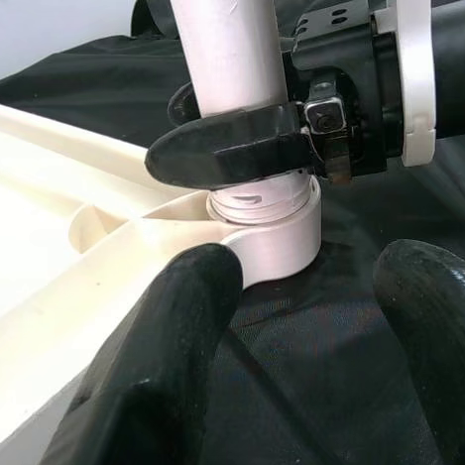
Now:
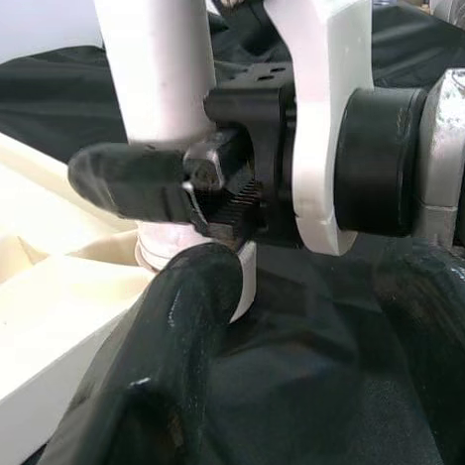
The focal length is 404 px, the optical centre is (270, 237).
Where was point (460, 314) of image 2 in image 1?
on the gripper
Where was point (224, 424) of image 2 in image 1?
[287, 380]
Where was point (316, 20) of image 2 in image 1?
out of view
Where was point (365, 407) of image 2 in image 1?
hidden
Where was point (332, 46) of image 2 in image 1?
out of view
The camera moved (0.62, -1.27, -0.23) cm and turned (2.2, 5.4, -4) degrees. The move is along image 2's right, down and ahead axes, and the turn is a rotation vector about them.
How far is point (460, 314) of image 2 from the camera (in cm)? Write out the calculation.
In image 1: it moves with the camera, so can't triangulate
Depth by eye: about 6.5 cm
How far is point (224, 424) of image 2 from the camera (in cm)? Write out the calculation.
In image 1: (287, 380)
Lens distortion: small
With the camera's turn undone = (287, 380) rotated by (-2.2, -5.4, 4) degrees = (238, 397)
Shift in y = 397 - 424 = -27 px
Pixels from centre = 397 - 237 = 160 px
Depth = (focal length * move down - pixels from centre * move ahead) / shift = (404 * (-1.27) - 160 * (-0.23)) / (-27) = (-513.08 - (-36.8)) / (-27) = -476.28 / (-27) = 17.6 cm
